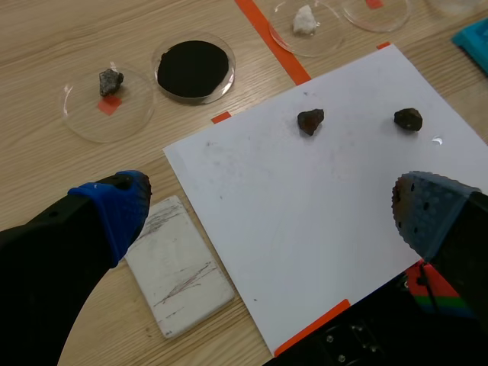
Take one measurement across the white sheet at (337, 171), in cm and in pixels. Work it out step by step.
Real span ~ 21.4 cm
Edge pixels: (292, 88), (393, 276)
Span in the image = sqrt((393 - 292)**2 + (276 - 88)**2) = 213 px
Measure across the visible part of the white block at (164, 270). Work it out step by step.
Real span ~ 6.2 cm
Edge pixels: (139, 286), (206, 246)
Span in the image = sqrt((206 - 139)**2 + (286 - 246)**2) = 78 px
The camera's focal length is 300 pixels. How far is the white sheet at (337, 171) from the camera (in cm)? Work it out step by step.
Distance = focal length * real span / span in the image = 300 * 21.4 / 213 = 30.1 cm
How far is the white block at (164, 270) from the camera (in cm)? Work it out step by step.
Distance = focal length * real span / span in the image = 300 * 6.2 / 78 = 23.8 cm
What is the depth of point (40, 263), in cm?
6.5
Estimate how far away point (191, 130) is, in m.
0.304
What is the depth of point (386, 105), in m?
0.328
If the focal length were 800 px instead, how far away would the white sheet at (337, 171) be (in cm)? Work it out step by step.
Distance = focal length * real span / span in the image = 800 * 21.4 / 213 = 80.4 cm
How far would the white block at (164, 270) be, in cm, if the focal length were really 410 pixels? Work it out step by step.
Distance = focal length * real span / span in the image = 410 * 6.2 / 78 = 32.6 cm
